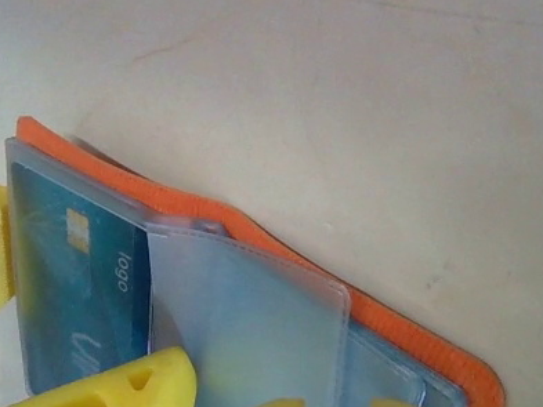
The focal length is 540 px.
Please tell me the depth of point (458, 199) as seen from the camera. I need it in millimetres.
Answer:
It's roughly 86 millimetres from the lens.
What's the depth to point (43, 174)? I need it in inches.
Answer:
Looks like 5.8 inches.
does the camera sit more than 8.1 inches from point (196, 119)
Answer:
no
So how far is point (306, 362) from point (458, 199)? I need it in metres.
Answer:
I get 0.045 metres.
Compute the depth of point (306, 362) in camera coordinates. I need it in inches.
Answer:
Close to 4.2 inches.
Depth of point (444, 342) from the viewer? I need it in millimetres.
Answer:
Estimated at 91 millimetres.
